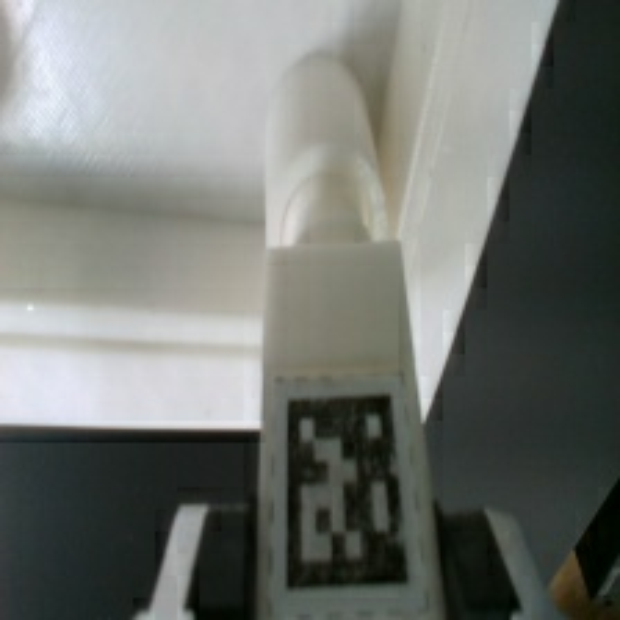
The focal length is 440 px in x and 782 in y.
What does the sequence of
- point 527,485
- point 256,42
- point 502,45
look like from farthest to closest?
point 527,485
point 256,42
point 502,45

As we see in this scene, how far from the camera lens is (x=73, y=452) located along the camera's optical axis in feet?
0.61

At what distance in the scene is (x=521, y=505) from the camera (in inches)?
9.60

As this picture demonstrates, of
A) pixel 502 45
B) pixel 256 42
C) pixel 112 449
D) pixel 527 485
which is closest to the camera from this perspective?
pixel 502 45

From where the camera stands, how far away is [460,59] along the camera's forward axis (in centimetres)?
10.2

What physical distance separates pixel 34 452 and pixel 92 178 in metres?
0.09

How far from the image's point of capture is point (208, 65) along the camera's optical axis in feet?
0.41

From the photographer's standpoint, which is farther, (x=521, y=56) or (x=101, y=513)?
(x=101, y=513)

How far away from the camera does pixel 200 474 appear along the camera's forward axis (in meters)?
0.20

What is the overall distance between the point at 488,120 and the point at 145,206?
103 mm

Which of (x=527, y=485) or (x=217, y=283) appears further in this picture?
(x=527, y=485)

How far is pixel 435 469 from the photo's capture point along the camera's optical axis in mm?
221

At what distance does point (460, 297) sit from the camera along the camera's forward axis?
13.4 centimetres

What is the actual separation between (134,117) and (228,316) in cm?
4.3

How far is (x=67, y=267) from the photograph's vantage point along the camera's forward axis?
0.415 feet

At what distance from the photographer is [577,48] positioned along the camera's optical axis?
0.447 ft

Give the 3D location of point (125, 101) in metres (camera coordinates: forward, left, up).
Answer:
(0.126, 0.054, 0.033)

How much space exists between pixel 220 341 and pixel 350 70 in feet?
0.20

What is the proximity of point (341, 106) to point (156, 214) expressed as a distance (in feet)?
0.21

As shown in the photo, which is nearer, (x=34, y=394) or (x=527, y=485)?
(x=34, y=394)

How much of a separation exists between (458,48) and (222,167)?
0.07m

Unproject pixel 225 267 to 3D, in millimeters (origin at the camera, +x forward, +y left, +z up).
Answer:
(138, 28, 7)

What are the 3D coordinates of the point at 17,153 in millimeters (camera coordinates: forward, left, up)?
(129, 87, 25)
